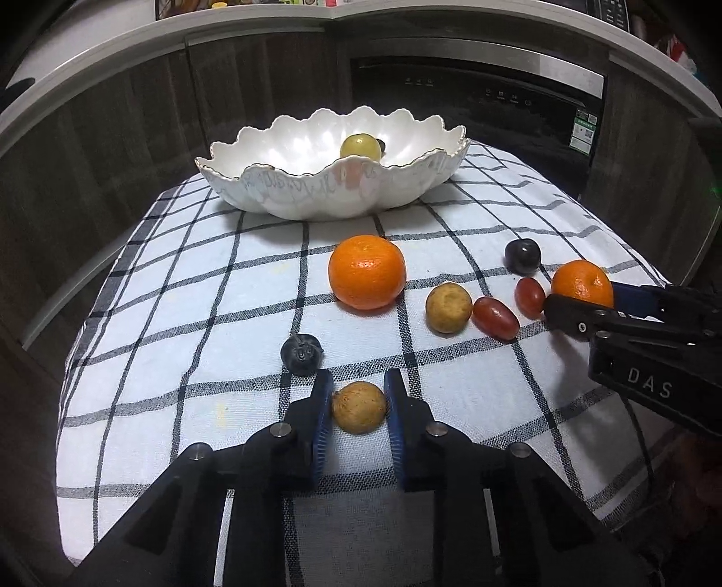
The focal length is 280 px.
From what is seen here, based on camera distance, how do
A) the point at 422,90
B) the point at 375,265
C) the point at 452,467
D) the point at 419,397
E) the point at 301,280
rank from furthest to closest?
the point at 422,90 → the point at 301,280 → the point at 375,265 → the point at 419,397 → the point at 452,467

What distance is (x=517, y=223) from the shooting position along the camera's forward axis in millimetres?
223

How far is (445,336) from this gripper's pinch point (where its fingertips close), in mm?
54

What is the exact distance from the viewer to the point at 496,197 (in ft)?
0.85

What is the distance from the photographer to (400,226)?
0.737ft

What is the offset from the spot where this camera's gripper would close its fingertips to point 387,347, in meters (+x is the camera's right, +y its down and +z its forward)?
(0.016, -0.014, 0.014)

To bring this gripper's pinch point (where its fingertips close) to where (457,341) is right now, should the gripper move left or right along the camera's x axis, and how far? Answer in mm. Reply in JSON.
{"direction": "right", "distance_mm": 55}

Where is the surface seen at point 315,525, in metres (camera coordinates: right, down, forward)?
(-0.016, 0.086, 0.083)

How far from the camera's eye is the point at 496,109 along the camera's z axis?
1.301 ft

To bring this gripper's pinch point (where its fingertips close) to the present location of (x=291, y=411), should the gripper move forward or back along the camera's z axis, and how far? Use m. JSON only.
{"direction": "back", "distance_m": 0.039}

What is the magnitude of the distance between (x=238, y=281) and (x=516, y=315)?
0.19 meters

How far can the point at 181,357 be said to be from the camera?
0.14 metres

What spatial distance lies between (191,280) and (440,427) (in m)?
0.20

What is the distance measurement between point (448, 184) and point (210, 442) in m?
0.32

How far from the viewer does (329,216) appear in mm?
214

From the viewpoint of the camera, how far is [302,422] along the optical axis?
0.09 m

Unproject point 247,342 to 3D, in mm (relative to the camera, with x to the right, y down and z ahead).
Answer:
(-63, 20, 150)

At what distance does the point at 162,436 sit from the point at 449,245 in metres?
0.23

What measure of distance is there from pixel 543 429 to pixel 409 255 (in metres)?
0.14

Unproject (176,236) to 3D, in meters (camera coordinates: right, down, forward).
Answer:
(-0.189, -0.074, 0.238)

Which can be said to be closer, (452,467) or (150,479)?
(452,467)

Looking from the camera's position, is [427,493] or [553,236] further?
[553,236]

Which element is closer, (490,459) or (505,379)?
(490,459)

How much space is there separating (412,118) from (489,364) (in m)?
0.34

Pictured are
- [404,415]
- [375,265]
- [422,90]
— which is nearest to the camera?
[404,415]

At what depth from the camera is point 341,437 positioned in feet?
0.36

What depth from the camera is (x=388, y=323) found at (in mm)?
155
